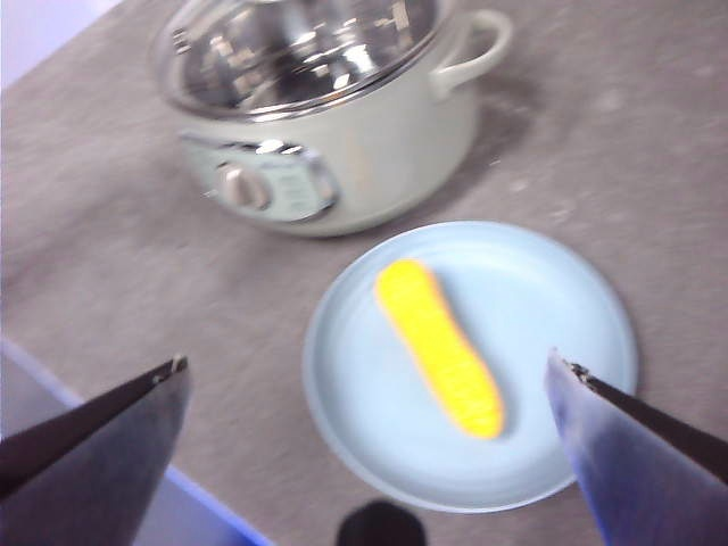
farther from camera: the point at x=261, y=247 than the point at x=585, y=23? (yes/no)

No

farther from camera: the point at x=585, y=456 than the point at x=410, y=366? (yes/no)

No

farther from camera: the point at x=115, y=316 than the point at x=68, y=149? (yes/no)

No

How far apart, point to point, are the point at x=585, y=23 and the point at x=585, y=456 (inches)?

21.7 in

Give me the depth of the point at x=204, y=366. Use inches.

15.2 in

